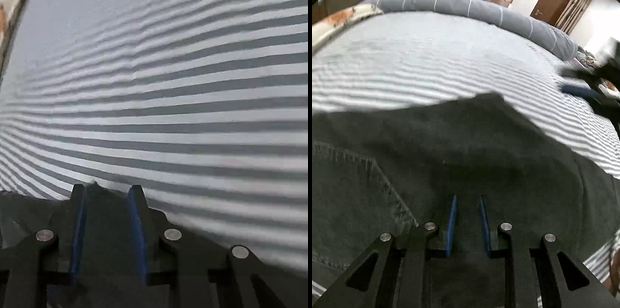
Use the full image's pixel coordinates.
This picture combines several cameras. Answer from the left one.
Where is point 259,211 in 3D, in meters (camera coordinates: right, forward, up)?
(0.078, 0.151, -0.043)

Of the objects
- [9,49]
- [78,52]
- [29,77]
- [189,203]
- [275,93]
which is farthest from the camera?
[9,49]

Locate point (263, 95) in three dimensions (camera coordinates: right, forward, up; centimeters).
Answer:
(8.7, 15.9, 4.2)

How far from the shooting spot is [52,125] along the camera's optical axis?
0.318m

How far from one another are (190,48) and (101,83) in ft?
0.401

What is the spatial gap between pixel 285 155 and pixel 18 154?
0.422 m

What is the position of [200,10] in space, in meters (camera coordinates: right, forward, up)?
(0.054, 0.197, 0.142)

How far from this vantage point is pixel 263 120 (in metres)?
0.158

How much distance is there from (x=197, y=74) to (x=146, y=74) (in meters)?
0.059

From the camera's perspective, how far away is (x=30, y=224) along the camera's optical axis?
11.15 inches

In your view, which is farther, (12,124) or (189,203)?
(12,124)

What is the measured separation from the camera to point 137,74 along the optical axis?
0.235m

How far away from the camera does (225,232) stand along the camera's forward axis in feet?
0.534

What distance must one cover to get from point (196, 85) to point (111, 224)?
0.152 meters

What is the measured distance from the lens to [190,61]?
199mm

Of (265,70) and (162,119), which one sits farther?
(162,119)

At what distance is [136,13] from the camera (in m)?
0.248

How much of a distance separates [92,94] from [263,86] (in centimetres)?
20.2

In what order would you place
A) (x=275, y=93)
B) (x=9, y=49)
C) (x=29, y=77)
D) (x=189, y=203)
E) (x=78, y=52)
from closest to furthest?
(x=275, y=93), (x=189, y=203), (x=78, y=52), (x=29, y=77), (x=9, y=49)

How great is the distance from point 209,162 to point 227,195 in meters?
0.030

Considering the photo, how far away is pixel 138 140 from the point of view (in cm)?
22.3

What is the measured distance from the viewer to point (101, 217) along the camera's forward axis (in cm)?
21.9
